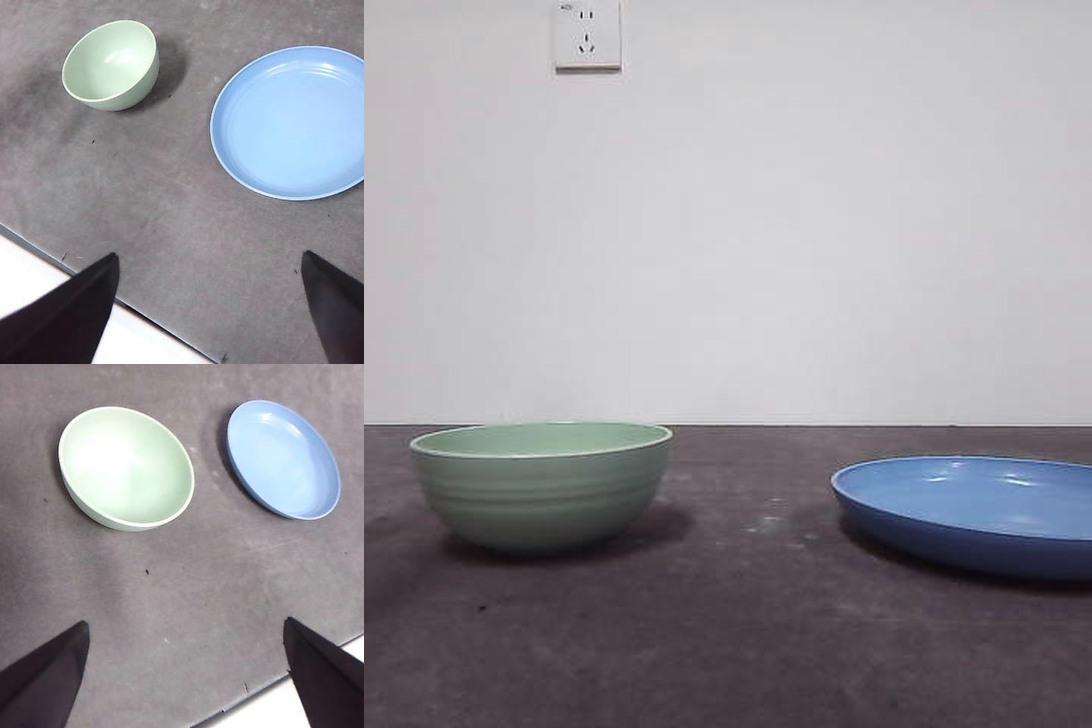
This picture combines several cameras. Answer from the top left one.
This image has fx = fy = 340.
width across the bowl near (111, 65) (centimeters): 14
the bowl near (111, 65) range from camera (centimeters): 51
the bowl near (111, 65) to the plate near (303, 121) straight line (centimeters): 30
